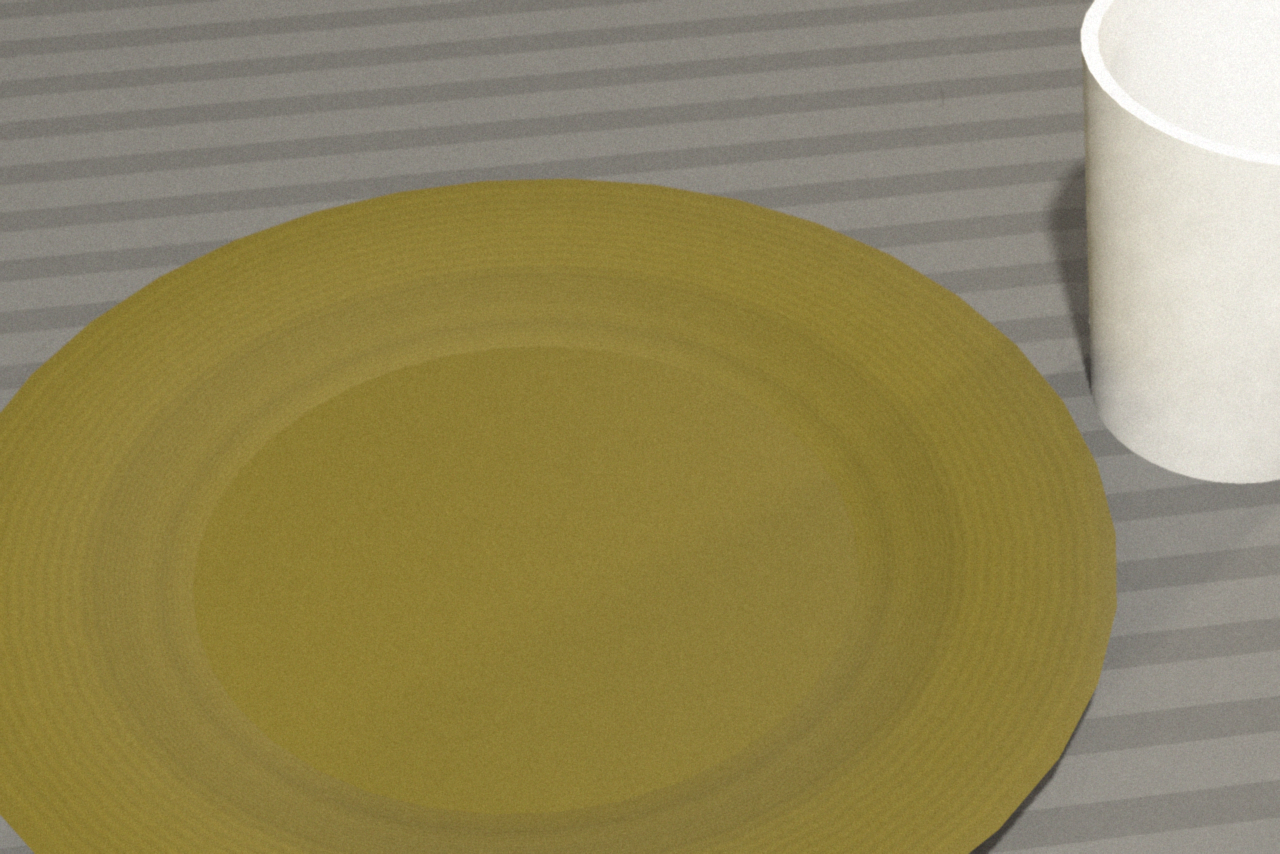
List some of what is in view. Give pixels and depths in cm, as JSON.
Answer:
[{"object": "plate", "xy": [542, 544], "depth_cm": 45.3}]

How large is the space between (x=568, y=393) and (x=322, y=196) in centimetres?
9.7

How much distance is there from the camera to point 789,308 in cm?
49.7

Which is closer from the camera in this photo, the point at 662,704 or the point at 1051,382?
the point at 662,704

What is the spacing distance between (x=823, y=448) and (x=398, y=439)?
0.282 ft

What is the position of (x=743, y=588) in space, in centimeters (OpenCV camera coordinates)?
(2.0, 3.0, 44.4)

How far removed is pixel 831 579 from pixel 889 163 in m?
0.14

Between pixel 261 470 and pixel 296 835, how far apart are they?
0.10 meters

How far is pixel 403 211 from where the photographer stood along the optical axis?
1.706ft

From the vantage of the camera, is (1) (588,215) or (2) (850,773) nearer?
(2) (850,773)

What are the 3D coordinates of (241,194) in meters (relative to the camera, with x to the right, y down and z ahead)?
(-0.093, -0.054, 0.549)

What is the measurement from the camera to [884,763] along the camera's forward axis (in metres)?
0.40

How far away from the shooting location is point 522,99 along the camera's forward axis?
1.896 ft

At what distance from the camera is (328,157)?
0.56 meters

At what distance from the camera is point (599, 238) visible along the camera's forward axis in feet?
1.69

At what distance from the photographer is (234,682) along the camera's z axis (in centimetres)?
42.7

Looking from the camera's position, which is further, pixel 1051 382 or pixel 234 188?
pixel 234 188

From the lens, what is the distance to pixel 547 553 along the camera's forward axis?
0.45 meters
